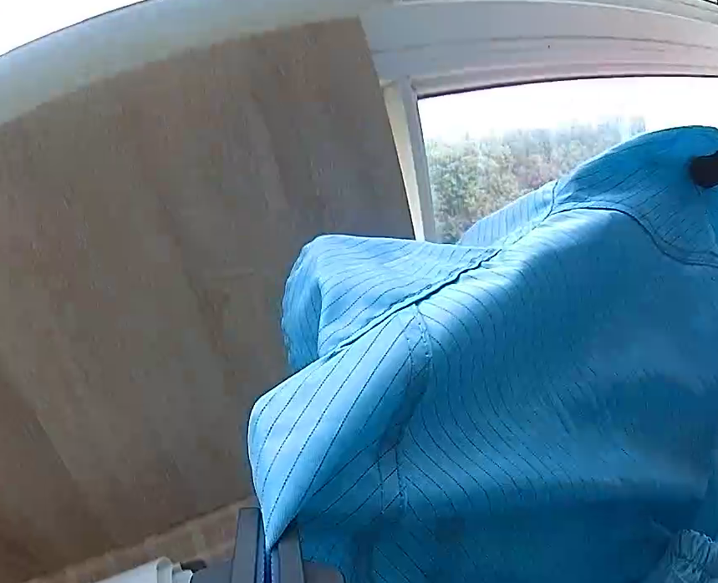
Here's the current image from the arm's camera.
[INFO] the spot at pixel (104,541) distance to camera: 455 millimeters
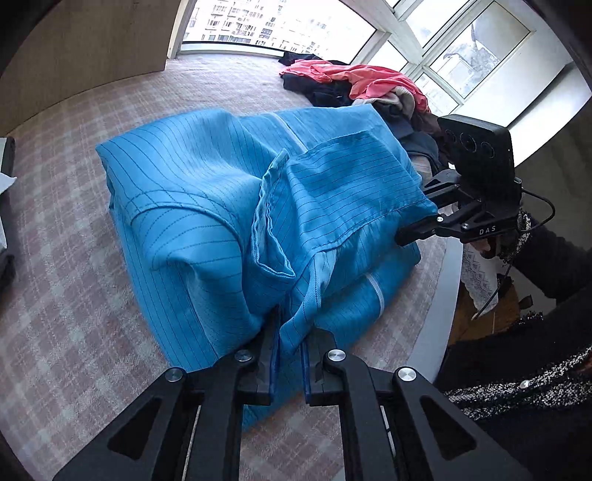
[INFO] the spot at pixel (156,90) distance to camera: 235 millimeters
